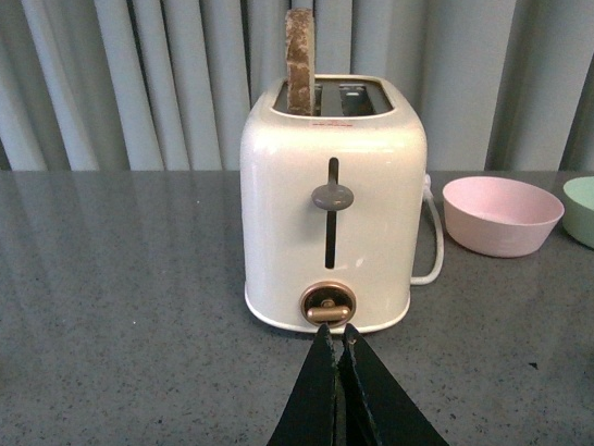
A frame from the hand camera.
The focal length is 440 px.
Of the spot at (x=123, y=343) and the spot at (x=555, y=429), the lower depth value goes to the spot at (x=555, y=429).
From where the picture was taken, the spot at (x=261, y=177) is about 10.9 inches away.
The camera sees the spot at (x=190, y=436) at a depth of 10.2 inches.
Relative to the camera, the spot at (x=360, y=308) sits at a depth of 12.1 inches.
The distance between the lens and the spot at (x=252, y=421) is 10.6 inches.
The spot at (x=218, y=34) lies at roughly 21.9 inches from the camera.
